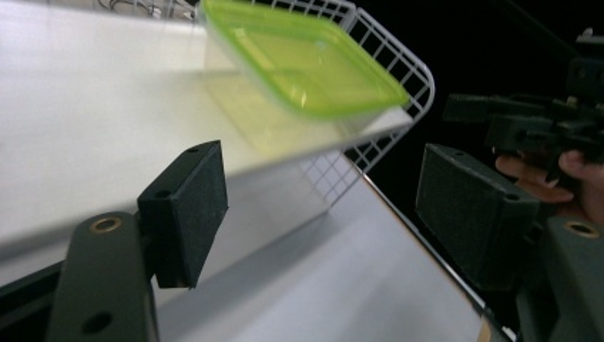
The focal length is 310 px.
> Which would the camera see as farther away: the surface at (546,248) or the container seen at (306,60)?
the container seen at (306,60)
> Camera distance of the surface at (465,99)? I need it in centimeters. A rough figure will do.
28 centimeters
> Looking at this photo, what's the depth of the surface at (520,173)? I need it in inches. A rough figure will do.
11 inches
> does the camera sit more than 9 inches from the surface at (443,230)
no
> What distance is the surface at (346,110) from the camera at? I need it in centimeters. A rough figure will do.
20 centimeters
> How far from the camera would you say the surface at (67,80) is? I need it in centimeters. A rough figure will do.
17 centimeters
